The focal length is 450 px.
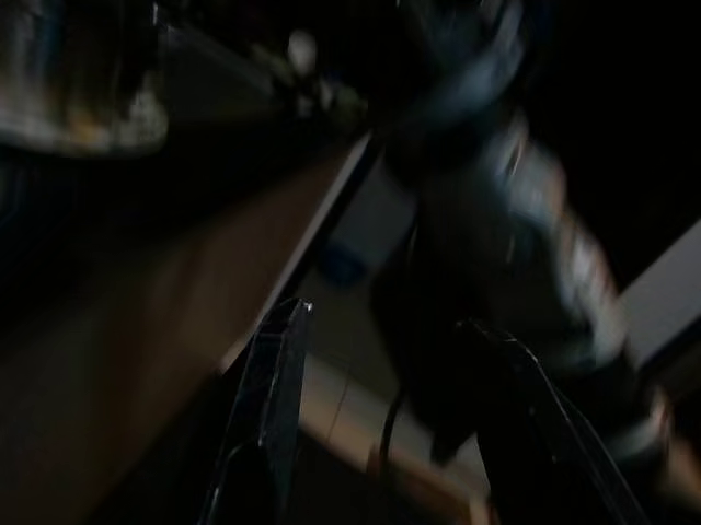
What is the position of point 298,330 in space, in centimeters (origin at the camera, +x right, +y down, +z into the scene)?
(-1.2, 1.5, 9.4)

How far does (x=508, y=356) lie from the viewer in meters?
0.088

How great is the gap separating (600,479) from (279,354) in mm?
55

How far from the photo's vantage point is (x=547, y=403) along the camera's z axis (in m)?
0.075

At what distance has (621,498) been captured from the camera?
0.205 feet

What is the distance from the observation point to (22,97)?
0.820 ft

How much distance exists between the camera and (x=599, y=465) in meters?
0.066

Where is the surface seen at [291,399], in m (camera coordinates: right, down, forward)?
(-0.011, 0.026, 0.082)

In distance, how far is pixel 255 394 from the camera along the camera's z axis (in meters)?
0.073

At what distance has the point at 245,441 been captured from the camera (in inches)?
2.58

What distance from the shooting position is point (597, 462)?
0.216 ft

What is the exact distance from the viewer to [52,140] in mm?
252

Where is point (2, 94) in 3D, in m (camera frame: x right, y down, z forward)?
(-0.194, -0.091, 0.244)
